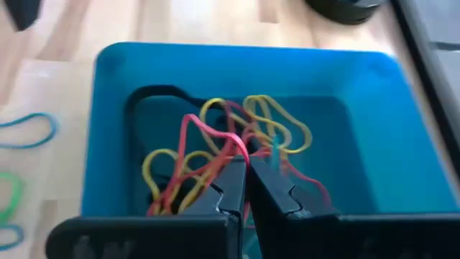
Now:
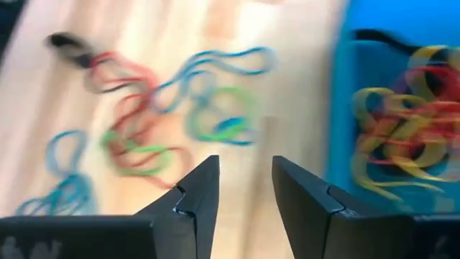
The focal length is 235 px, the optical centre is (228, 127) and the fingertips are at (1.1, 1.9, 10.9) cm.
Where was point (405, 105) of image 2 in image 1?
[190, 166]
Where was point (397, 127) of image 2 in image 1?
[182, 191]
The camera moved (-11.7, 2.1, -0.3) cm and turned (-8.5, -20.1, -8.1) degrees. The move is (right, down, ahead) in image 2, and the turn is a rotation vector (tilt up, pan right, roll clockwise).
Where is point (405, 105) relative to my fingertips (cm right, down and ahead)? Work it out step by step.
Match in image 1: (190, 166)
Lens distortion: small
Corrected for the turn = (190, 166) rotated by (8.5, 20.1, 8.1) degrees = (271, 131)
Parallax in x = 271 - 405 = -134 px
Pixels from centre = 271 - 228 = 43 px
Depth = (focal length * move right - pixels from centre * move ahead) / parallax = (235 * (-11.7) - 43 * (-0.3)) / (-134) = (-2749.5 - (-12.9)) / (-134) = -2736.6 / (-134) = 20.4 cm
Right of the camera: about 15.6 cm
Down from the camera: about -2.0 cm
From the fingertips = (right, down, depth) - fingertips = (15.6, -2.0, 20.4) - (1.1, 1.9, 10.9) = (14.5, -3.9, 9.5) cm
Between the fingers? no
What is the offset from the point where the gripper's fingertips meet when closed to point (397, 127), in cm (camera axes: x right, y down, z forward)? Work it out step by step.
Match in image 1: (182, 191)
Lens distortion: small
Corrected for the turn = (182, 191) rotated by (8.5, 20.1, 8.1) degrees = (259, 153)
Parallax in x = 259 - 397 = -138 px
Pixels from centre = 259 - 228 = 31 px
Depth = (focal length * move right - pixels from centre * move ahead) / parallax = (235 * (-11.7) - 31 * (-0.3)) / (-138) = (-2749.5 - (-9.3)) / (-138) = -2740.2 / (-138) = 19.9 cm
Right of the camera: about 14.6 cm
Down from the camera: about 0.0 cm
From the fingertips = (right, down, depth) - fingertips = (14.6, 0.0, 19.9) - (1.1, 1.9, 10.9) = (13.5, -1.9, 9.0) cm
Between the fingers? no
